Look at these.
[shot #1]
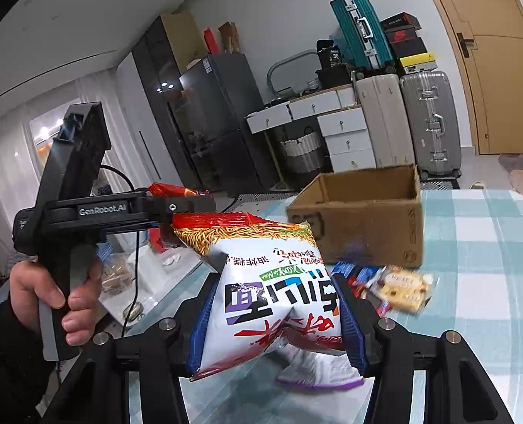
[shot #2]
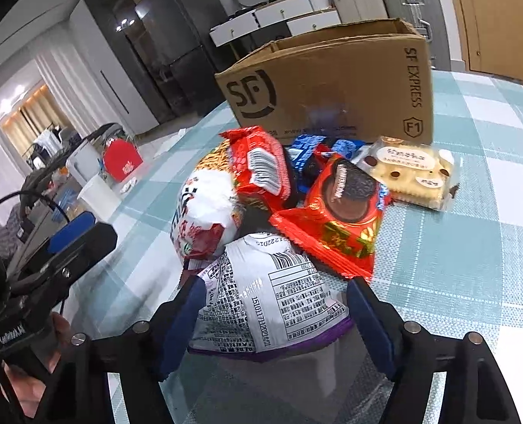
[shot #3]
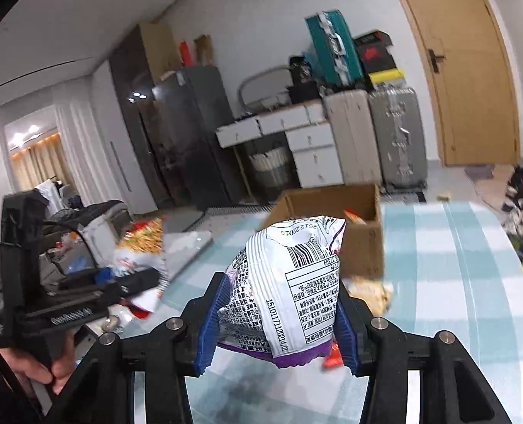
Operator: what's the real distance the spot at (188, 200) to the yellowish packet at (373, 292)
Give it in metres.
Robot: 2.82
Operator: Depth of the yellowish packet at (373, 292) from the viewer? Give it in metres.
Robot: 0.30
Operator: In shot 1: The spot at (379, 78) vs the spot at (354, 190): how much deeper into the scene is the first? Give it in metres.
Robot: 0.86
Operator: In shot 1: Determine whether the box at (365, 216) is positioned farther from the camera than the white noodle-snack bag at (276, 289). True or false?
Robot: True
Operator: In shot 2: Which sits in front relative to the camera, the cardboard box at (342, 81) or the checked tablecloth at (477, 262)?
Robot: checked tablecloth
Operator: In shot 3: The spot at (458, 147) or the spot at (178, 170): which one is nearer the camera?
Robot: spot at (458, 147)
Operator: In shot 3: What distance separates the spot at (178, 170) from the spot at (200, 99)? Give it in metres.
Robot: 0.94
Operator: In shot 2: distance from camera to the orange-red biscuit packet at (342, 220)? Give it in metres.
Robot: 0.13
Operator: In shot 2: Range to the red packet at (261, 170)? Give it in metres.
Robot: 0.14
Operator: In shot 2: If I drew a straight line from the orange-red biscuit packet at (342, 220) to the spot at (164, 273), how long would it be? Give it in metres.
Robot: 0.17
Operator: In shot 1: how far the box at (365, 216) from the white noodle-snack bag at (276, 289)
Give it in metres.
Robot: 0.26
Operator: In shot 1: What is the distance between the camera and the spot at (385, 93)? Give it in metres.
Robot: 1.36
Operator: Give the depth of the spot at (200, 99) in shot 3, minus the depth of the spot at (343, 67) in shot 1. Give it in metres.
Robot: 0.63
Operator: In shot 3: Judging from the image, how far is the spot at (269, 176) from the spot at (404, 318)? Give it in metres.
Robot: 1.97
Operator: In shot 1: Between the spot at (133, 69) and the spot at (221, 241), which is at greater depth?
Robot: spot at (133, 69)
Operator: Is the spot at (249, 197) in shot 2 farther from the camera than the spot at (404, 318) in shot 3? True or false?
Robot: False
